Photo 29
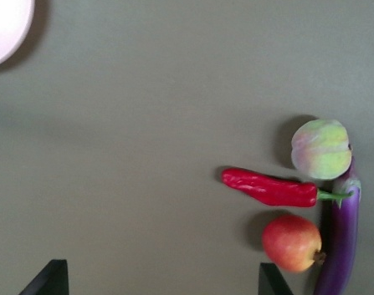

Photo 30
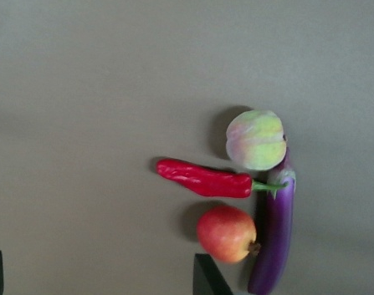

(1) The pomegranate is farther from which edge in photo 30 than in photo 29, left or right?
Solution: right
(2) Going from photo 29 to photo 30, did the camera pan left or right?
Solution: right
